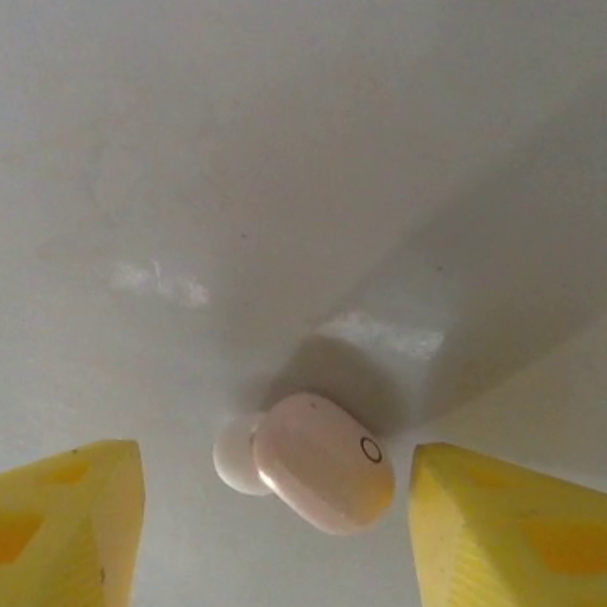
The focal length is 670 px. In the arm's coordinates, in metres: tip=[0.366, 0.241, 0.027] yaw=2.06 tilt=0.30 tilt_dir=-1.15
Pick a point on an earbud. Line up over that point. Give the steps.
Earbud: at (306, 450)
Spot straight below the gripper: (280, 463)
Offset right in the picture ≈ 0.003 m
Offset up in the picture ≈ 0.002 m
Picture right, in the arm's axes = (cos(yaw), sin(yaw)) = (cos(2.06), sin(2.06)) = (-0.470, 0.883)
Picture up, in the arm's axes = (-sin(yaw), cos(yaw)) = (-0.883, -0.470)
Move = offset right * picture right + offset up * picture up = 0.003 * (-0.470, 0.883) + 0.002 * (-0.883, -0.470) = (-0.003, 0.002) m
Target = tip + move = (0.366, 0.241) + (-0.003, 0.002) = (0.363, 0.243) m
Length of the move = sqrt((-0.003)^2 + 0.002^2) = 0.004 m
Lined up before the move (within 0.02 m)? 0.004 < 0.02, so yes
